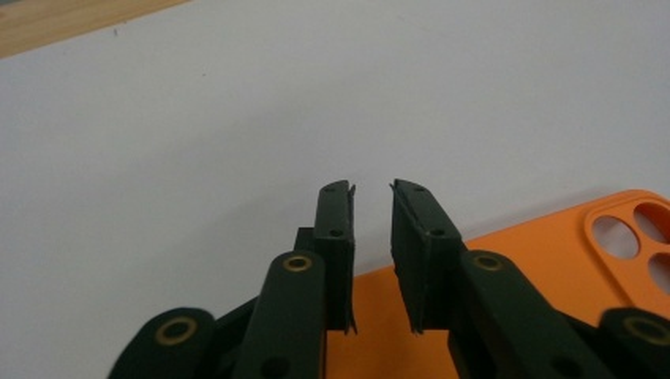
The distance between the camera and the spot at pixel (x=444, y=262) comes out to 7 cm.
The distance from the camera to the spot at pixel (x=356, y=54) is 19 cm.
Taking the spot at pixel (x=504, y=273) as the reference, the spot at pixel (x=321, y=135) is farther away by 10 cm.
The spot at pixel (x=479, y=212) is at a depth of 14 cm.
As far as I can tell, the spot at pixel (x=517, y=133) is 16 cm from the camera.
